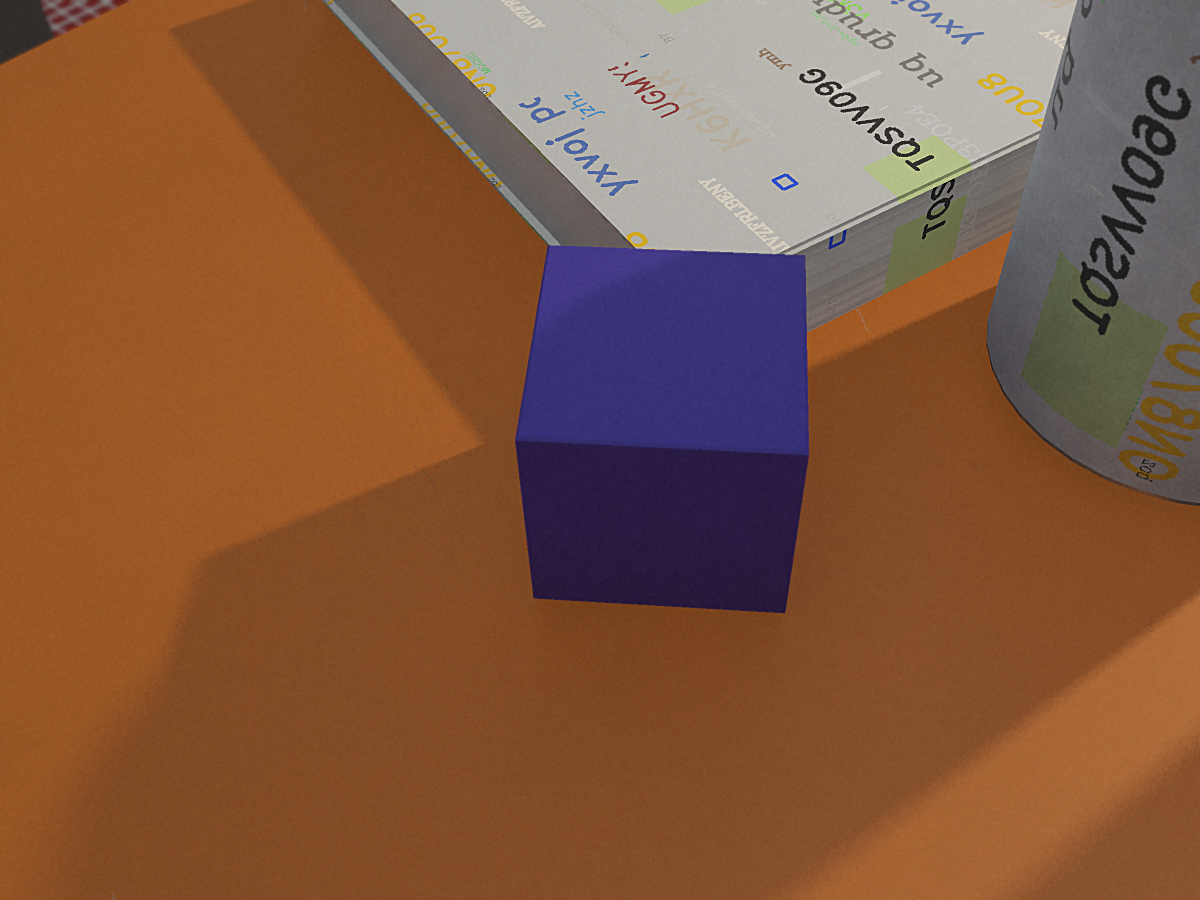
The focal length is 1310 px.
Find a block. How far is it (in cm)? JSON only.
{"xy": [665, 427], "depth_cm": 19.7}
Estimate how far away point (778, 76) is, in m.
0.284
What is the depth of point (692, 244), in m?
0.250
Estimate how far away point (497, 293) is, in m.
0.280
